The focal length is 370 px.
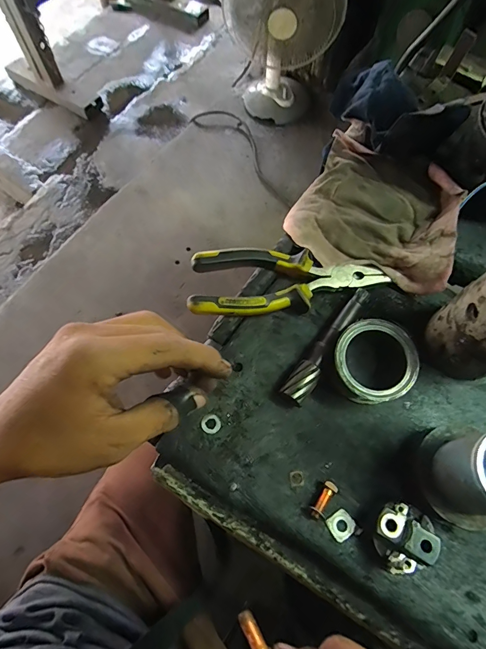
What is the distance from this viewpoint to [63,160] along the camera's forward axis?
6.527 ft

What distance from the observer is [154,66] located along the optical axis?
2328mm

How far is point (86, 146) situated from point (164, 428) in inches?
86.80

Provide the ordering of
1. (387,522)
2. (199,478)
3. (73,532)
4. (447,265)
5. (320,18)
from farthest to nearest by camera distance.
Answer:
(320,18)
(73,532)
(447,265)
(199,478)
(387,522)

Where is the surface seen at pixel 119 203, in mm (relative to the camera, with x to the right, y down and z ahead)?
(-480, -471, 1491)

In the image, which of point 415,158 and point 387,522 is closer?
point 387,522

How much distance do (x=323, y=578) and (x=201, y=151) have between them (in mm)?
1657

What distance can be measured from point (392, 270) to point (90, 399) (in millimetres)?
271

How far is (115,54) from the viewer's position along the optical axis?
2.368 m

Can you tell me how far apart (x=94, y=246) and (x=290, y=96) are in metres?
1.131

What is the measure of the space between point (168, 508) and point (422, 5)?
1.894 m

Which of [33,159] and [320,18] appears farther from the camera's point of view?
[33,159]

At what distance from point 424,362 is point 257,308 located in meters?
0.152

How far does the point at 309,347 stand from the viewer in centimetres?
31.5

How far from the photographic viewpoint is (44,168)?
1.936 meters

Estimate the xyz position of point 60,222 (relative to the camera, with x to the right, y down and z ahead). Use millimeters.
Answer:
(-858, -479, 1811)

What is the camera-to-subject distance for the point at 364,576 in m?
0.254

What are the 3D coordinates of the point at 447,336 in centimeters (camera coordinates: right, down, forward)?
(15.9, 1.0, 28.3)

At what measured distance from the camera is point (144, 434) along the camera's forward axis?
0.744ft

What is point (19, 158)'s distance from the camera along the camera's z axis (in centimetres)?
201.1

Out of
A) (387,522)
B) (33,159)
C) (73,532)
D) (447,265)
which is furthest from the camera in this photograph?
(33,159)

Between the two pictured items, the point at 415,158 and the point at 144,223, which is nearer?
the point at 415,158

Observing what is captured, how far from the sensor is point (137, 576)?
0.460 m
